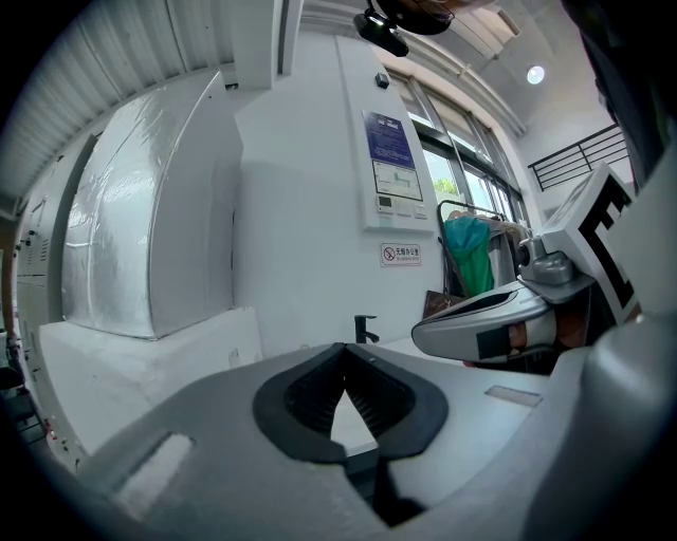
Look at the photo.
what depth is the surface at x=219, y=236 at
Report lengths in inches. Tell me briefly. About 15.6 inches from the camera.
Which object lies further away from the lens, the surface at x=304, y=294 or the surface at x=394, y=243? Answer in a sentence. That's the surface at x=394, y=243.
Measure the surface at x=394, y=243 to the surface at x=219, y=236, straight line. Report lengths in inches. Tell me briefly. Roughly 28.3 inches in a straight line.
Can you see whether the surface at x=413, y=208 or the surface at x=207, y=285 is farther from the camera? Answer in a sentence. The surface at x=413, y=208 is farther.
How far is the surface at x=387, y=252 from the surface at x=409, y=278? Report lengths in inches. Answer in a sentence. It's about 7.1 inches.
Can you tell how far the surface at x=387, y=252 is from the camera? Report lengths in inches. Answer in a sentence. I'd say 29.4 inches.
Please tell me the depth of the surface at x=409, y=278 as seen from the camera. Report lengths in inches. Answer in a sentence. The depth is 30.2 inches.
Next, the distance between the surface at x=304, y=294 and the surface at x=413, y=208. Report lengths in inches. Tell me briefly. Just about 27.1 inches.
